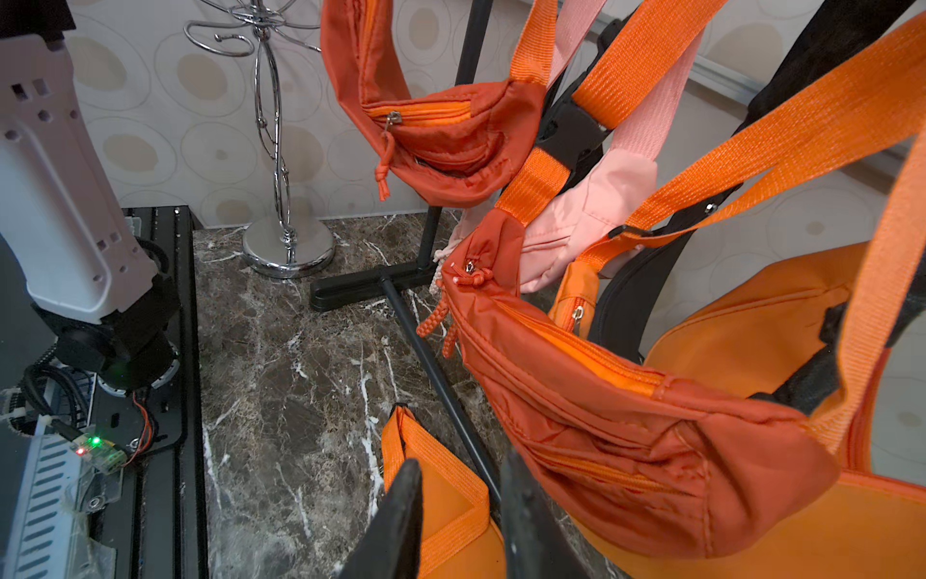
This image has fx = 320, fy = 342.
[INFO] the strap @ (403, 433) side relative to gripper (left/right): Left.
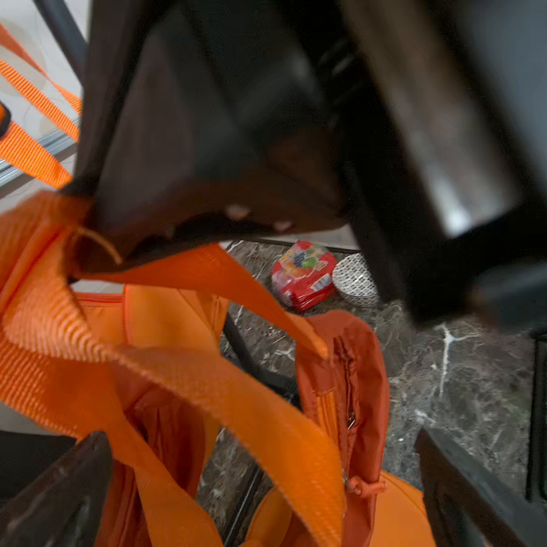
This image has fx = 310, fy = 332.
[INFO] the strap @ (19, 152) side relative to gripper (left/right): Left.
